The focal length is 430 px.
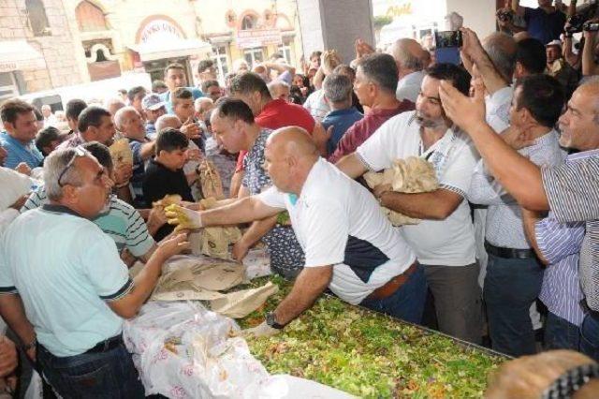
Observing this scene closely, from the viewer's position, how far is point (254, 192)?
347 cm

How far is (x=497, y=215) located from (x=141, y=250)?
256cm

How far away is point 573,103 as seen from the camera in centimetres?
216

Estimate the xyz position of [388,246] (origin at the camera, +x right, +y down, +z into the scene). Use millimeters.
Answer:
(569, 301, 2748)

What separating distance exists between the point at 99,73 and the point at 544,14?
55.7 feet

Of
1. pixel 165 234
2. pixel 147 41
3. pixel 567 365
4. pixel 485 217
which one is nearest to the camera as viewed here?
pixel 567 365

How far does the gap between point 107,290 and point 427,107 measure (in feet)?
7.67

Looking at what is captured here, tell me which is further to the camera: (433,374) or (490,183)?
(490,183)

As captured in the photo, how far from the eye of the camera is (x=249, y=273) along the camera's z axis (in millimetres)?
3311

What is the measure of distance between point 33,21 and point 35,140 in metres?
13.4

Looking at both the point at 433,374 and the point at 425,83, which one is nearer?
the point at 433,374

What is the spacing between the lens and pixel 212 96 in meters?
7.73

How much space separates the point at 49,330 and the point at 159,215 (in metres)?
1.22

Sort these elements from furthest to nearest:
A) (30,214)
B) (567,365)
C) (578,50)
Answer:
(578,50) → (30,214) → (567,365)

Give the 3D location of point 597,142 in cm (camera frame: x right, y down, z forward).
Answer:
(146, -28, 211)

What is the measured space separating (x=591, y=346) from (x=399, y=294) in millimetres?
1057

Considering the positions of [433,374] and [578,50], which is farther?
[578,50]

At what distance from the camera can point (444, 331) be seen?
324 cm

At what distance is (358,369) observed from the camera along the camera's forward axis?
2100 millimetres

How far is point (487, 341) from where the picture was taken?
396cm

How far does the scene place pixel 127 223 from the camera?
3.08 m

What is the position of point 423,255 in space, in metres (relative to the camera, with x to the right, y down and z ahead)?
(0.90, 0.40, 3.13)

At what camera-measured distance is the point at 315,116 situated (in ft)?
21.3
